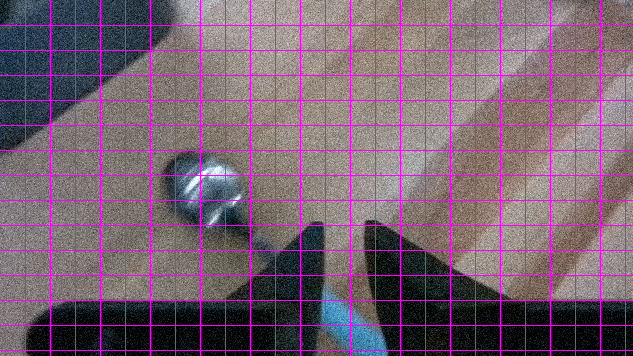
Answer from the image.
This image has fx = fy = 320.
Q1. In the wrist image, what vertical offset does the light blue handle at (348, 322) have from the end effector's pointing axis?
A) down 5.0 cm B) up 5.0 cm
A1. A

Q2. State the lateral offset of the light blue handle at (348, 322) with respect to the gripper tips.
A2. right 0.3 cm

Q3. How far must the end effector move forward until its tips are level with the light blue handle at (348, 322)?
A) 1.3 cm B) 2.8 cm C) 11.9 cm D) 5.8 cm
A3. A

